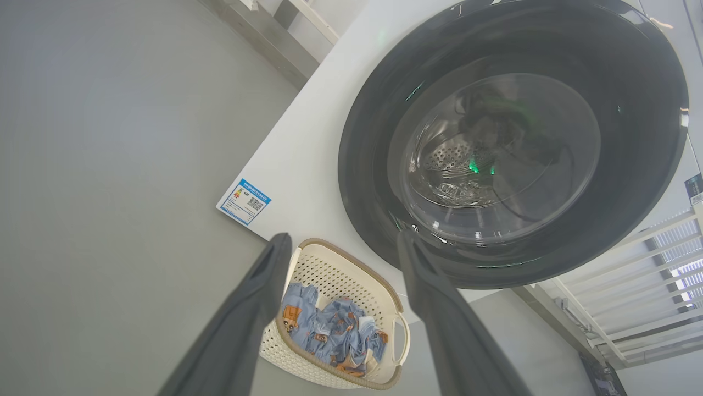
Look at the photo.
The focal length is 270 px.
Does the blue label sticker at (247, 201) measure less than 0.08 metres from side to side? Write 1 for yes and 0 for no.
1
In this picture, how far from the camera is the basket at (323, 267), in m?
0.568 metres.
